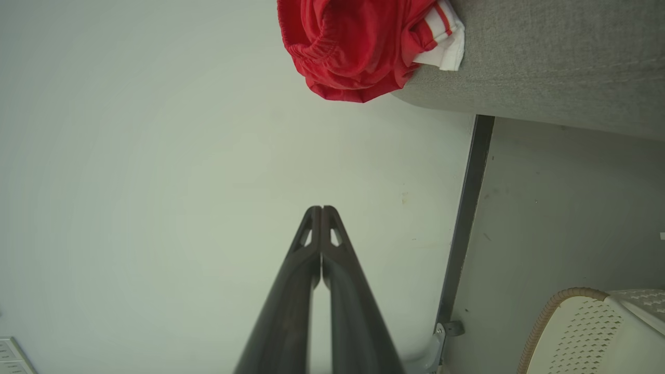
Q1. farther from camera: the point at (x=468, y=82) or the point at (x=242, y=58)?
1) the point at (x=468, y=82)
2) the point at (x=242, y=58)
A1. 2

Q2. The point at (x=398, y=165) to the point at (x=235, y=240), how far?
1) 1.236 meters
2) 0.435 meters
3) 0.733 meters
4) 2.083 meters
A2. 2

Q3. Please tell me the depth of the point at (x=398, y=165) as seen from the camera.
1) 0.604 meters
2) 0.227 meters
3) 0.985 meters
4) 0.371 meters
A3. 1

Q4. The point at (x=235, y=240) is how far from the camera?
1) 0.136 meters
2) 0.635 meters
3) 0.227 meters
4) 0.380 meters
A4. 2

